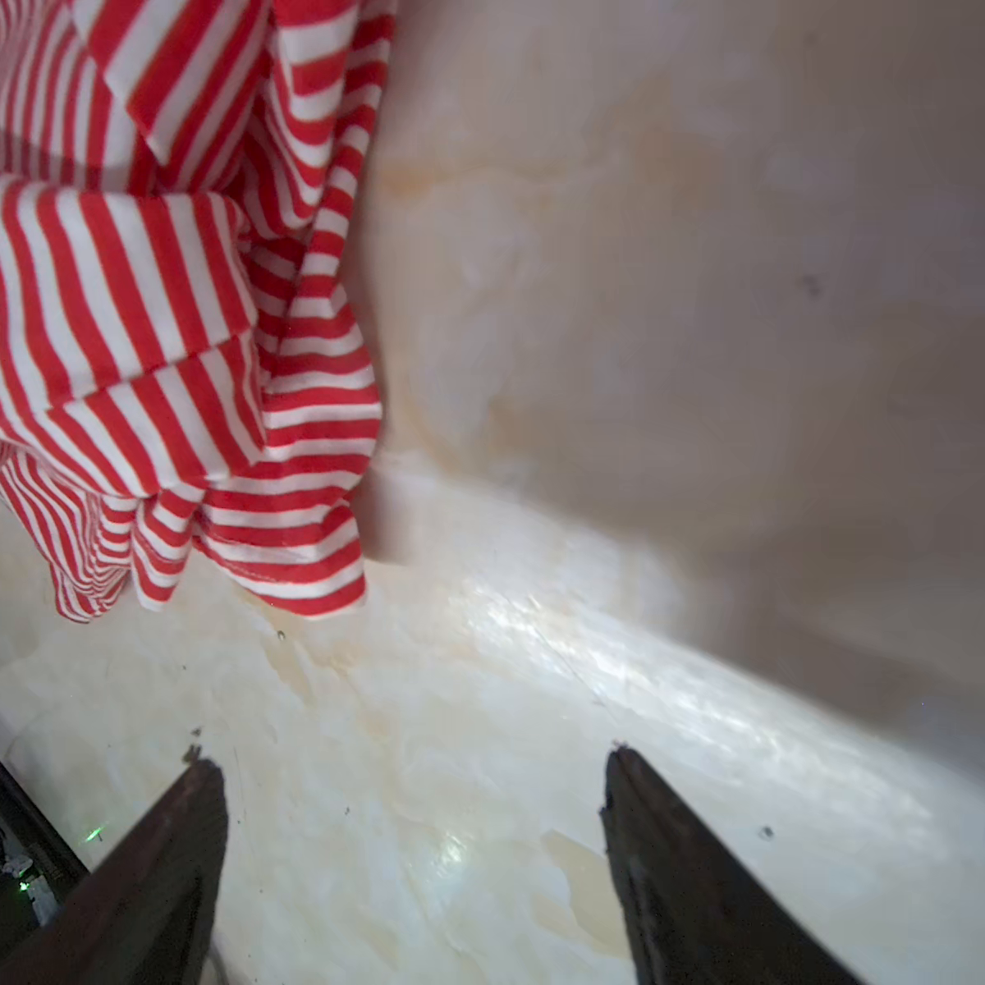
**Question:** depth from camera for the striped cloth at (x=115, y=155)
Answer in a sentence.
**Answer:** The camera is 10.4 centimetres from the striped cloth at (x=115, y=155).

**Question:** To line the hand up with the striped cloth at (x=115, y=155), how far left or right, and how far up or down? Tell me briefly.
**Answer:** 5.5 centimetres left and 9.0 centimetres up.

